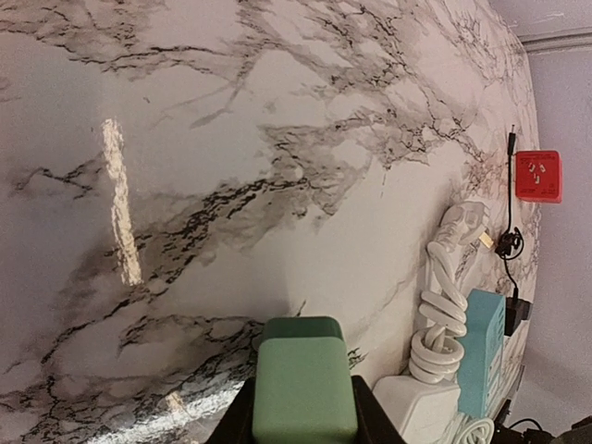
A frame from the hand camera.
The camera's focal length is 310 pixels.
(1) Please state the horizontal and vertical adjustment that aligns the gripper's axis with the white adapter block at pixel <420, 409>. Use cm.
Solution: It's 6.5 centimetres right and 6.5 centimetres down.
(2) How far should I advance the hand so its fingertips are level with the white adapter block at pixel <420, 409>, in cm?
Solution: 2.8 centimetres or so.
